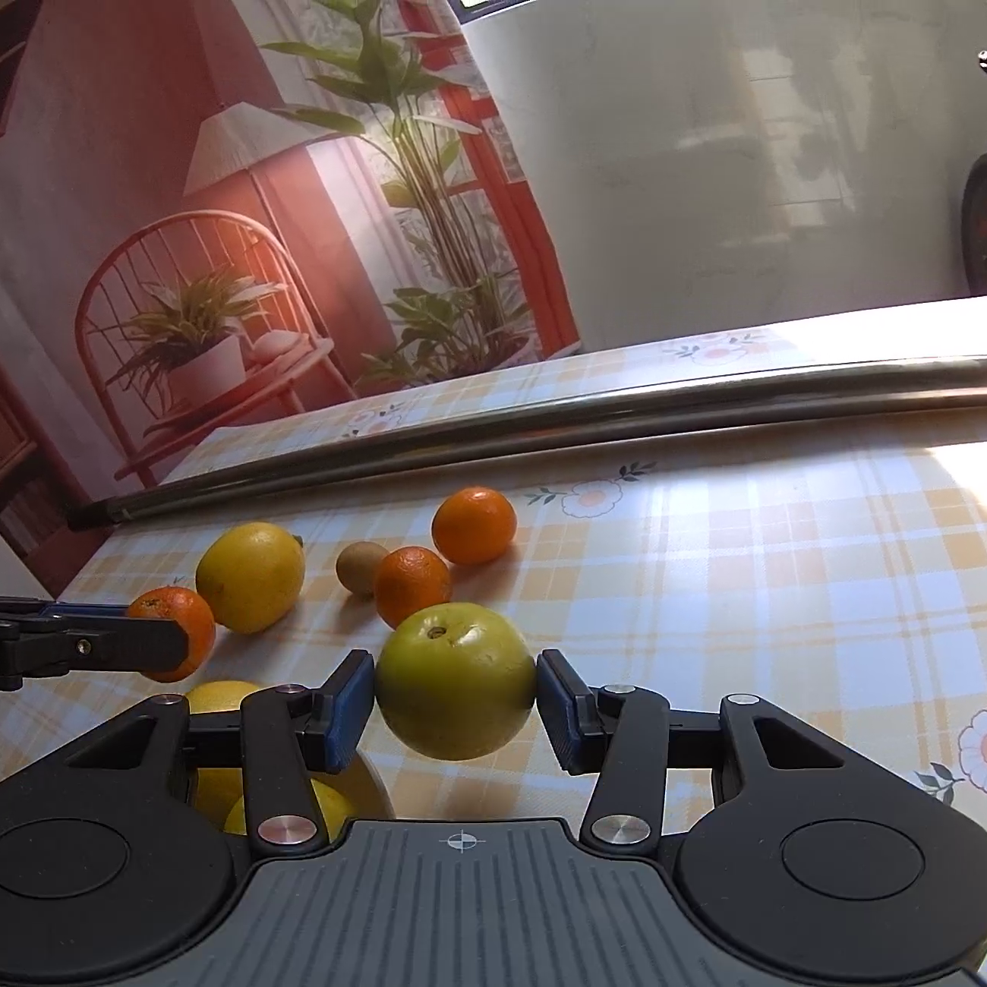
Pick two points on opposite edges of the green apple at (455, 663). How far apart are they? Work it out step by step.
Actual size ≈ 4.0 cm
Edge pixels: (455, 603), (455, 760)
Size in pixels = 760 − 603 = 157 px
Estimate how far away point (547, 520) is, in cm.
28.0
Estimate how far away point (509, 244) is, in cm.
101.9
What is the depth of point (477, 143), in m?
0.906
